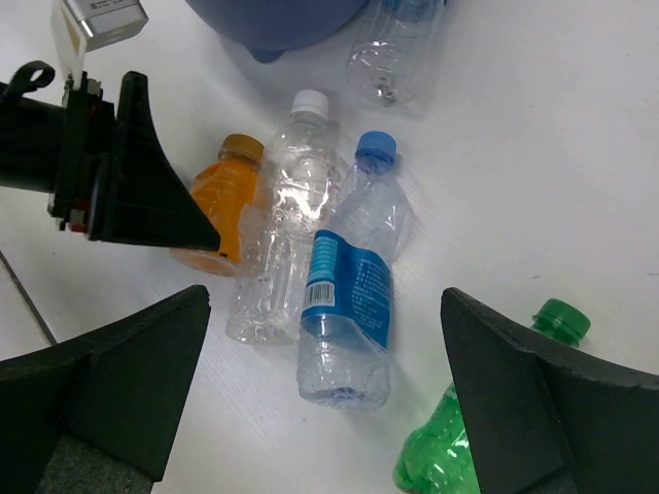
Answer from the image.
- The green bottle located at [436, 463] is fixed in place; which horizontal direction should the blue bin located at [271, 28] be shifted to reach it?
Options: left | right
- right
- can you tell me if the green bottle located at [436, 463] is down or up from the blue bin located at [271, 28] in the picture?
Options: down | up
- down
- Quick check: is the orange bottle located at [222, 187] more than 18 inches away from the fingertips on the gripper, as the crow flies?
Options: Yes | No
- No
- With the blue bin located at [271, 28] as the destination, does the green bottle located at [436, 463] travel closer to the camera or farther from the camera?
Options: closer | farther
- farther
